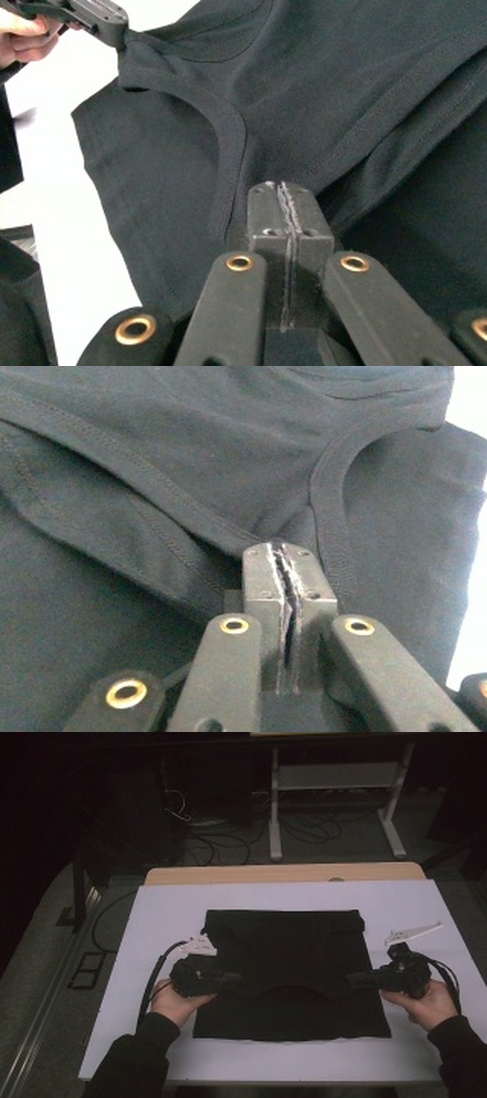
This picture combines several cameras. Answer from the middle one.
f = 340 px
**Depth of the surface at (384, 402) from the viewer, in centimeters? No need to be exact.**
about 23 cm

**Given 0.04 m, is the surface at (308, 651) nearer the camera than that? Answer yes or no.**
no

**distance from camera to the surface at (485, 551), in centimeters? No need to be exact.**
about 23 cm

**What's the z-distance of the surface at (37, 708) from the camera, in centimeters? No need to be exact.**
about 13 cm

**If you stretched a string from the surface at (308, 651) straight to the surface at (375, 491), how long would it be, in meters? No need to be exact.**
about 0.18 m

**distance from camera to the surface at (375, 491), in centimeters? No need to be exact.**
about 23 cm

